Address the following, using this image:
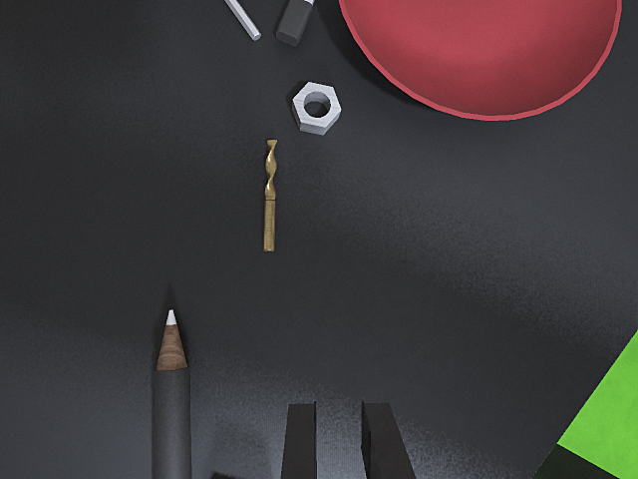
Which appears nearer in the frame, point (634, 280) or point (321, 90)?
point (321, 90)

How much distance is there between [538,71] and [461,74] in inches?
1.91

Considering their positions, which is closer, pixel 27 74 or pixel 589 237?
pixel 27 74

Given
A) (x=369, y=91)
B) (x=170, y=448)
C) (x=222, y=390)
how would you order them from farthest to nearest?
(x=369, y=91), (x=222, y=390), (x=170, y=448)

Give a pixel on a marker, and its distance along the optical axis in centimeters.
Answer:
(171, 407), 22.2 centimeters

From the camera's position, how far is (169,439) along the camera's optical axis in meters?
0.22

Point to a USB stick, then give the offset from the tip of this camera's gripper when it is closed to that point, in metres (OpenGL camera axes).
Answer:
[294,21], offset (-0.023, 0.208, -0.090)

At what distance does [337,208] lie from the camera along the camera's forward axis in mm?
262

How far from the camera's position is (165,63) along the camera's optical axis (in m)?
0.26

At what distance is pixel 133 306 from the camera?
244 millimetres

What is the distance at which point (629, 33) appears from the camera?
29.6cm

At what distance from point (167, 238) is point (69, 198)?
0.199 feet

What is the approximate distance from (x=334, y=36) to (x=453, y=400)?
239 mm

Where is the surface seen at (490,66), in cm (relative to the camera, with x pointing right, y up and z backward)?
(11.2, 11.3, -27.8)

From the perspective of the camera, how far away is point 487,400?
25.8cm

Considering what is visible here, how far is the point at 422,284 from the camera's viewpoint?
262 mm

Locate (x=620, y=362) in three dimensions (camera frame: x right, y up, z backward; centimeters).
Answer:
(67.0, -27.3, -94.6)

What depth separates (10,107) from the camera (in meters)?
0.25

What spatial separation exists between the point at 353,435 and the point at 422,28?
257 mm

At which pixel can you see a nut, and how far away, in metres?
[320, 97], 0.261 metres
